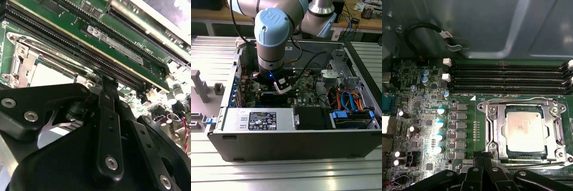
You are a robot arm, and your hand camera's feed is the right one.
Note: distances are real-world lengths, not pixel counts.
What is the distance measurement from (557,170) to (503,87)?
105mm

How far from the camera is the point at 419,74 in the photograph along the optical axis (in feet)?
0.641

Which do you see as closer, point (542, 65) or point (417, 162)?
point (417, 162)

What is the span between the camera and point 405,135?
0.562ft

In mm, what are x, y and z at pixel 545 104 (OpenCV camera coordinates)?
(78, 10, 182)

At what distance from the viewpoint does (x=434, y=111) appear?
181 millimetres

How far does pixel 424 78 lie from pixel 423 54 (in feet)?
0.108

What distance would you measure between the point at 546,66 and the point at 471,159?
0.141m

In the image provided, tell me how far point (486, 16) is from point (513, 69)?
0.074 meters

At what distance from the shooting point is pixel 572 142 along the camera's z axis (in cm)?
17.2

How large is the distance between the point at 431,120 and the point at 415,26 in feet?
0.322

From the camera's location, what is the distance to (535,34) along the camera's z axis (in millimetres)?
163

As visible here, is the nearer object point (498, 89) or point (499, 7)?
point (499, 7)

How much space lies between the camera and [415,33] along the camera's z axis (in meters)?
0.160

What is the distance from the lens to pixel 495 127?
0.559 feet

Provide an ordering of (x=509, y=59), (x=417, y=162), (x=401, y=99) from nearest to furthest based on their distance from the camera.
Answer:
(x=417, y=162) → (x=401, y=99) → (x=509, y=59)

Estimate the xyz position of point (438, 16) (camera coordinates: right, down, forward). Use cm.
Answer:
(-3.6, -7.3, 14.4)

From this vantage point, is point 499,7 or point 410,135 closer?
point 499,7

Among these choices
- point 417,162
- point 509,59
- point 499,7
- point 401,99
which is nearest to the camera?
point 499,7

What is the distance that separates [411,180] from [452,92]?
102mm

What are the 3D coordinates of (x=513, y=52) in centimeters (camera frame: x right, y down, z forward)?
(4.4, -5.2, 19.3)

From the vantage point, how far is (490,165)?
12.2 centimetres

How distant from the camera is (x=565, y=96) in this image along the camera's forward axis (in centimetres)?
18.9
